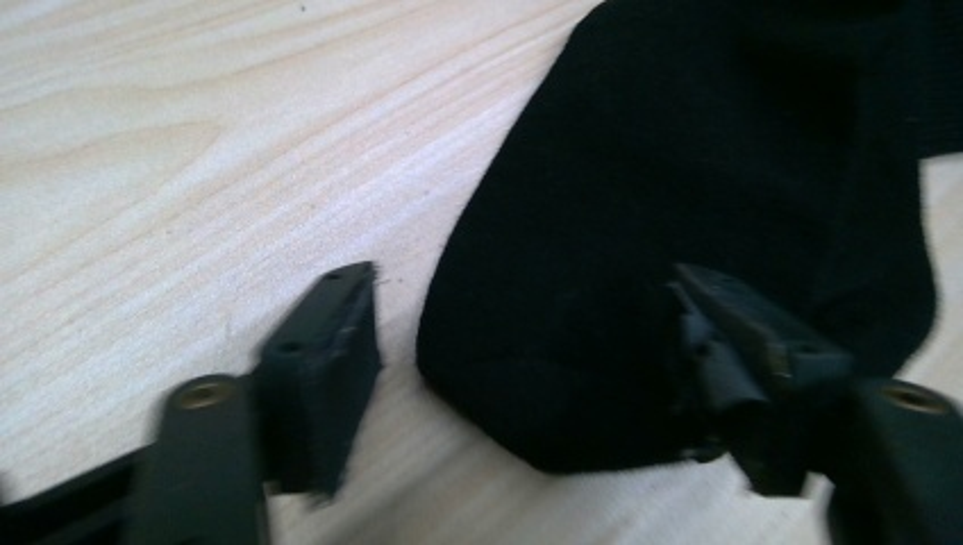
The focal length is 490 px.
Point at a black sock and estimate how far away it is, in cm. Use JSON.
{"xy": [730, 123], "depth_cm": 13.8}
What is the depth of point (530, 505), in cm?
10.4
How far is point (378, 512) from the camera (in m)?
0.100
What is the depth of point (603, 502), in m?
0.107
